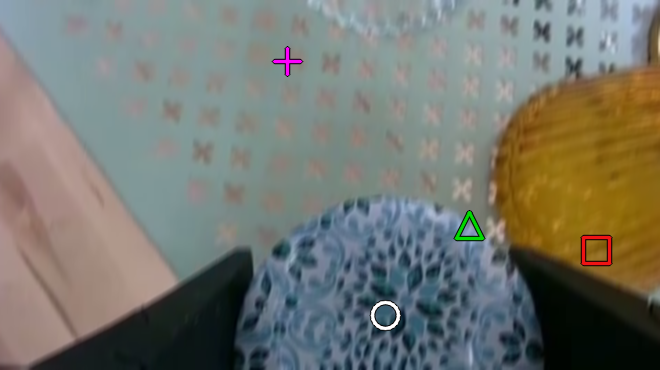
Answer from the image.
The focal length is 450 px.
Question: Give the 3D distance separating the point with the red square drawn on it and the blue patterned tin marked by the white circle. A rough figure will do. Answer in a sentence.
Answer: It's about 7 centimeters.

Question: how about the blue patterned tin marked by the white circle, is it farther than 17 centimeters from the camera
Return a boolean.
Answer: false

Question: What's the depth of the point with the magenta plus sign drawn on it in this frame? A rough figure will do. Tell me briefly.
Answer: 14 centimeters.

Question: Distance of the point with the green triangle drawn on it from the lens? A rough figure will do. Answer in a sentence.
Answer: The point with the green triangle drawn on it sits about 9 centimeters away.

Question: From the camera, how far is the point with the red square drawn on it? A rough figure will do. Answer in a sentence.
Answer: Its depth is about 12 centimeters.

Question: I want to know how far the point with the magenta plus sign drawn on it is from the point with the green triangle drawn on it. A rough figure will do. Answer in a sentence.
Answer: I'd say 8 centimeters.

